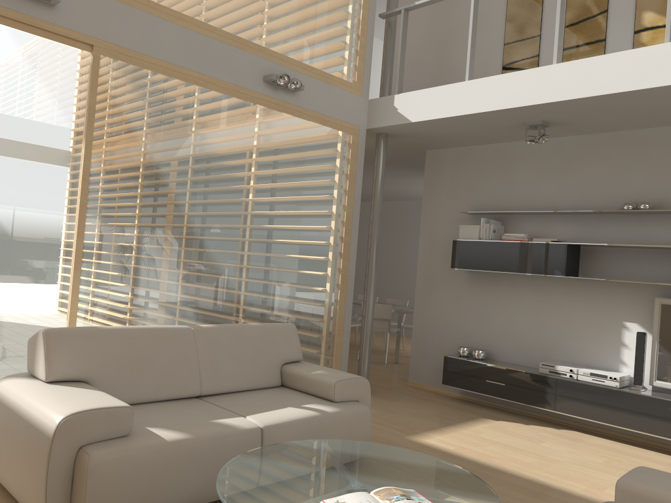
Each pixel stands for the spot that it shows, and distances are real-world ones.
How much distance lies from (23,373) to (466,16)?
18.4ft

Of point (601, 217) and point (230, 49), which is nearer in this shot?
point (230, 49)

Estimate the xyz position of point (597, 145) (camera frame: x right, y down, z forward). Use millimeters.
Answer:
(2412, -975, 5354)

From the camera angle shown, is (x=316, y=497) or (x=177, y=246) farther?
(x=177, y=246)

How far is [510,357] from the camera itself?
580 centimetres

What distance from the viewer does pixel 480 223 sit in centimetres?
615

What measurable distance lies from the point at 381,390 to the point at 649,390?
8.33 feet

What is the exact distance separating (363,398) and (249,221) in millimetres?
1853

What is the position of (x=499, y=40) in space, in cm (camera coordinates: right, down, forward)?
(174, -224, 615)

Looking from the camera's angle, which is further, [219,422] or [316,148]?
[316,148]

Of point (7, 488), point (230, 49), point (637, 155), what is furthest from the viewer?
point (637, 155)

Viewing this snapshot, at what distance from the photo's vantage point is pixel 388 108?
572 cm

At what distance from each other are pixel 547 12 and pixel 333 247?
10.4 feet

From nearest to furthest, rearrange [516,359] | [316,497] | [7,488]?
[316,497] → [7,488] → [516,359]

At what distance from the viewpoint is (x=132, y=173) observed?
13.6ft

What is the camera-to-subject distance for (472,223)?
6.22m

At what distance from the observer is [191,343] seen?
3580mm

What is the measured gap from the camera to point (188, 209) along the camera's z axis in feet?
14.7

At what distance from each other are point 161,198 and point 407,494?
289 cm

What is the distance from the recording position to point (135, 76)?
415cm

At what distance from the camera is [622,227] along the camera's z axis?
203 inches

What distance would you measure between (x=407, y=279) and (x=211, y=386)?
8227mm

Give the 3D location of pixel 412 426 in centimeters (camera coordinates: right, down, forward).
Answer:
(65, 147, 488)
